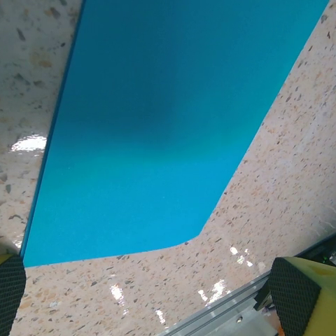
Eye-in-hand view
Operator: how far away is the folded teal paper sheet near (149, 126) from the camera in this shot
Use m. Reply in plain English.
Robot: Approximately 0.093m.
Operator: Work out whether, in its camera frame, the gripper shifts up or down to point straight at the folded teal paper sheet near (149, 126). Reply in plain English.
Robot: Shift up.
